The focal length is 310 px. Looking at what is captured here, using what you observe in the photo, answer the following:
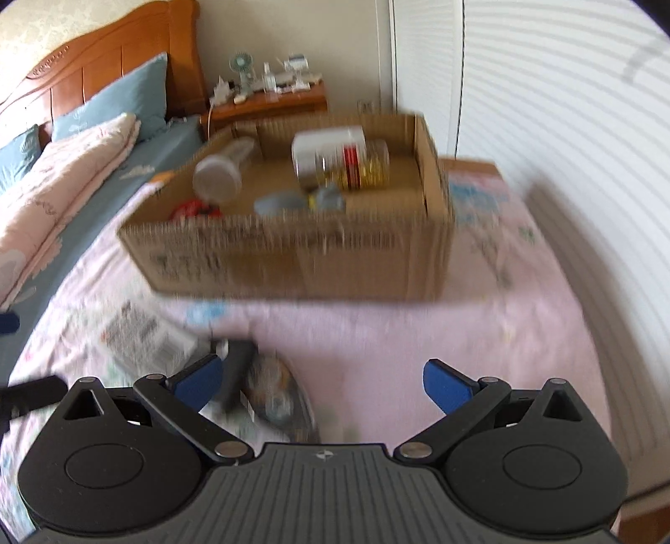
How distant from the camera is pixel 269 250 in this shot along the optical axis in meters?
0.20

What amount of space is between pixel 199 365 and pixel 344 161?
24.3 cm

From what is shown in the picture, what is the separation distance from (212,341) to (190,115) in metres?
1.26

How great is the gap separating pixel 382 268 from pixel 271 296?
0.09m

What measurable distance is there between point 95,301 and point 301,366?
0.797ft

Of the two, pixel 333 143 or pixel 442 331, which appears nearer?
pixel 442 331

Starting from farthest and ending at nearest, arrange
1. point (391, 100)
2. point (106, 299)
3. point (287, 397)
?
point (391, 100) > point (106, 299) > point (287, 397)

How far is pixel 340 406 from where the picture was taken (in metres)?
0.18

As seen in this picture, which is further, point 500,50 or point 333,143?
point 500,50

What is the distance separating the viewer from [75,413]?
0.06 metres

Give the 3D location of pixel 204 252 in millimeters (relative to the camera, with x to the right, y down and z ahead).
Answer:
(-85, -25, 210)

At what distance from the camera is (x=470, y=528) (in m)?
0.03

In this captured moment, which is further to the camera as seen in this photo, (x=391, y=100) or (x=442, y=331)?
(x=391, y=100)

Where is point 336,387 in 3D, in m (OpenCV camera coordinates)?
(0.007, 0.063, 0.189)

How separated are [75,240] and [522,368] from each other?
0.81 m

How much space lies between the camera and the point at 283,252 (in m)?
0.20

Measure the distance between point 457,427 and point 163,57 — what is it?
1453mm

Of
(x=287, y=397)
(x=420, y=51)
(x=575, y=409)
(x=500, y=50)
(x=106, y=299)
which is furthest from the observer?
(x=420, y=51)

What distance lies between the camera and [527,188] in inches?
16.71

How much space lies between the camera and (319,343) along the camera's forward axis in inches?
8.34

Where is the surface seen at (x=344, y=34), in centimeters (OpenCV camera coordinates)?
(9.0, -112.5, 105.2)

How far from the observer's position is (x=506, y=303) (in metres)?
0.21

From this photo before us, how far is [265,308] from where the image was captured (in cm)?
23.7
